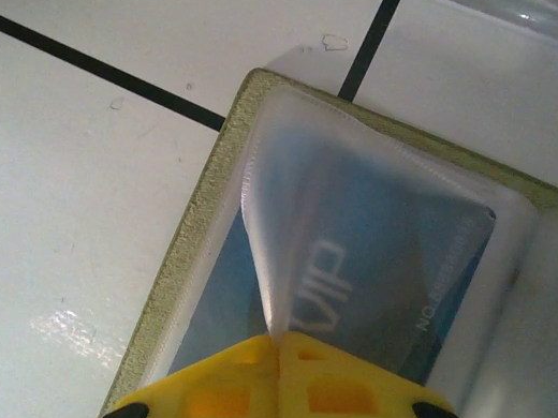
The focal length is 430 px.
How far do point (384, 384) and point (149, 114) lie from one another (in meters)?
0.08

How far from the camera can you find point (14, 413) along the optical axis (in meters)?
0.10

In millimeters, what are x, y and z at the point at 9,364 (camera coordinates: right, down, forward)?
(-68, 39, 105)

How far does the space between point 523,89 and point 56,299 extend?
125mm

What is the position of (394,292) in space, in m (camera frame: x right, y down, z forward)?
(0.027, 0.020, 0.101)

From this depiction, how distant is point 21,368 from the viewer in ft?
0.34

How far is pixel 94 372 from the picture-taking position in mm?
104

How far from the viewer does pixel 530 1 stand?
0.322 feet

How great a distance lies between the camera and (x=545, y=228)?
3.80 inches

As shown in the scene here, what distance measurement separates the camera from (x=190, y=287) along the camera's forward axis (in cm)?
9.8

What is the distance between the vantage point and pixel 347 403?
7.2 cm

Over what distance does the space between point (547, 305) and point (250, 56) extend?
8.9 cm

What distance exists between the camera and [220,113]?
10.4 centimetres
